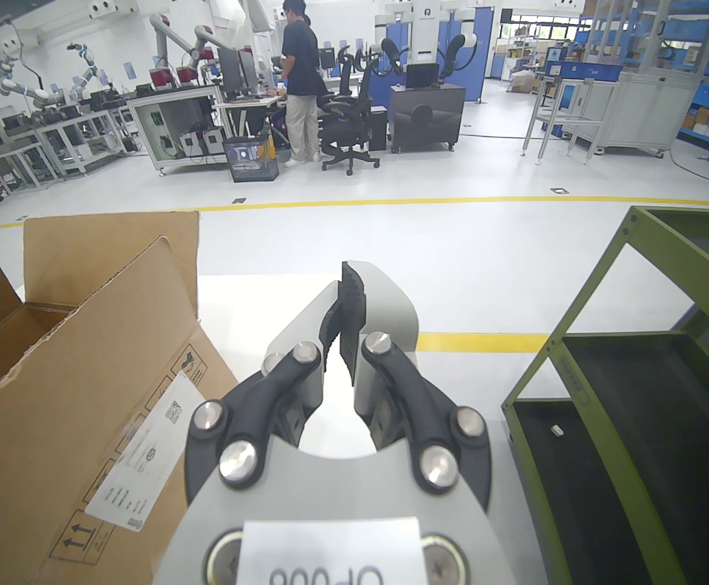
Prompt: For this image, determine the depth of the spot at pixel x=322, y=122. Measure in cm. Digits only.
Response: 262.7

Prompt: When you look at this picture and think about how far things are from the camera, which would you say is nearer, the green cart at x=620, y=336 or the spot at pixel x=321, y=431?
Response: spot at pixel x=321, y=431

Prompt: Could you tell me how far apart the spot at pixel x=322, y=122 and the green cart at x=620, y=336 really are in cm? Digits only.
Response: 283.9

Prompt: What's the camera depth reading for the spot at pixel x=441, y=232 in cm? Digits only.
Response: 181.8

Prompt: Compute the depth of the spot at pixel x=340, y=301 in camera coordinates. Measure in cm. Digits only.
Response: 12.1

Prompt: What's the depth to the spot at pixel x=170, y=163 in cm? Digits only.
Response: 318.0

